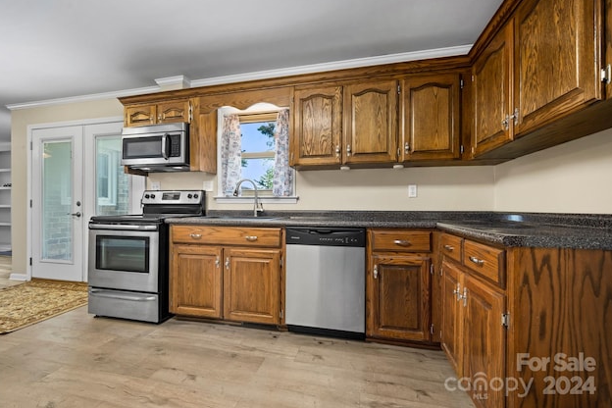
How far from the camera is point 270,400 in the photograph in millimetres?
1600

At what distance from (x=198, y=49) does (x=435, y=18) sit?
2040mm

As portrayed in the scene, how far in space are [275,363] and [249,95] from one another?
7.57 ft

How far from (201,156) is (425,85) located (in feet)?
7.22

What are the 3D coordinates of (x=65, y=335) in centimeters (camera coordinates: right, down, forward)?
(-193, 106, 237)

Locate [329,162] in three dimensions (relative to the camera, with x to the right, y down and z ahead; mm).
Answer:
(206, -373, 2643)

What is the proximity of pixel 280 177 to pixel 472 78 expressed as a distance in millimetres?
1883

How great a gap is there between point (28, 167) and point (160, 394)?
4254 mm

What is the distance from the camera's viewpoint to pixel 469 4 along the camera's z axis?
6.98 feet

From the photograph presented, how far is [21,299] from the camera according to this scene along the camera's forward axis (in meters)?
3.25

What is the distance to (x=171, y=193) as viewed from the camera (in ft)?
10.9

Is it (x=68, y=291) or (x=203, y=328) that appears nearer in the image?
(x=203, y=328)

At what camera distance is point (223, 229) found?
2.54 m

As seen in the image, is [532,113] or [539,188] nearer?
[532,113]

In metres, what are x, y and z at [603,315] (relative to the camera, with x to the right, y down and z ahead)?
(1.08, 0.40, 1.09)

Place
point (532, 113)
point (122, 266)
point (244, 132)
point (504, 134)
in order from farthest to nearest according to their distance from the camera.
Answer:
1. point (244, 132)
2. point (122, 266)
3. point (504, 134)
4. point (532, 113)

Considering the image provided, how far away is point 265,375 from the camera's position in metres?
1.84

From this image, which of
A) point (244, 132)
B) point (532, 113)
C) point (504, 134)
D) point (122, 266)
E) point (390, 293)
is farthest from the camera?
point (244, 132)

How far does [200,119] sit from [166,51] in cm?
66

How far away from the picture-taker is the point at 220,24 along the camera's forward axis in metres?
2.34

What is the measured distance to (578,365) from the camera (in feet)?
3.61

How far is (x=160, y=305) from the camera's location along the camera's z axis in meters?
2.59

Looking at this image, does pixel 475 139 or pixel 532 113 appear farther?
pixel 475 139
